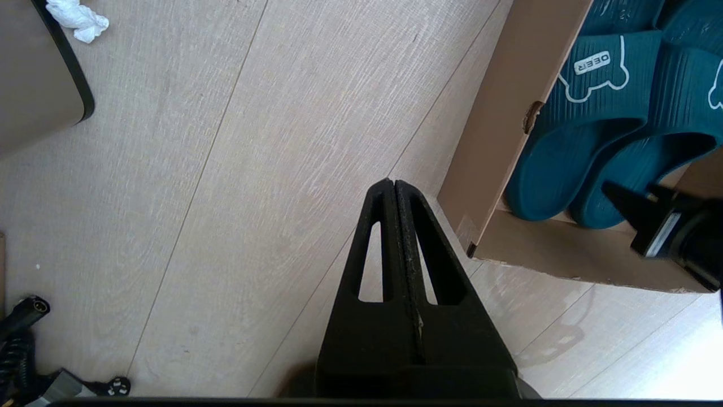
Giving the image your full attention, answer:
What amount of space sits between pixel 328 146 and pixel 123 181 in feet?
0.81

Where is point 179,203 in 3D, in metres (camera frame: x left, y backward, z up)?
(0.222, -0.448, 0.005)

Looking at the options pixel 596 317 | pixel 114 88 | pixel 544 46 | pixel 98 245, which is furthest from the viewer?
pixel 596 317

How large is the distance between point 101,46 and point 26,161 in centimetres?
17.5

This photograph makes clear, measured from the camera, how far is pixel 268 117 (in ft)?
1.30

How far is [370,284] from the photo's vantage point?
0.50 meters

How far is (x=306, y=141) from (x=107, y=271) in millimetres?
338

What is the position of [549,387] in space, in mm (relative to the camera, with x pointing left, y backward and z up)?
(-362, -694, -344)

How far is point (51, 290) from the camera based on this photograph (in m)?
0.51

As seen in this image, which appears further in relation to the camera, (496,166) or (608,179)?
(608,179)

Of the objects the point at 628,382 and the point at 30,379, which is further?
the point at 628,382

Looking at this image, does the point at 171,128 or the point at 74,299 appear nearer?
the point at 171,128

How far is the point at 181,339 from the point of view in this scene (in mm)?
570

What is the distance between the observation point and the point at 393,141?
16.33 inches

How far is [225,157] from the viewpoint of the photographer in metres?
0.42

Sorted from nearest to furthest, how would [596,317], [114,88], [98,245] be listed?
[114,88] → [98,245] → [596,317]

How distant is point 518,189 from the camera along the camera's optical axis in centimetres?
43.1

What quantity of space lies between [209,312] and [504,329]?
464 millimetres

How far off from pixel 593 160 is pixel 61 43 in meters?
0.56

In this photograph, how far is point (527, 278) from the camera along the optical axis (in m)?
0.54

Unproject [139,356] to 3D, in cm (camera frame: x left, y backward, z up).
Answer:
(35.3, -58.3, -23.8)

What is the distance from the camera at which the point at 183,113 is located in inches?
15.35

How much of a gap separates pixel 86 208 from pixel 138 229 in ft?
0.20
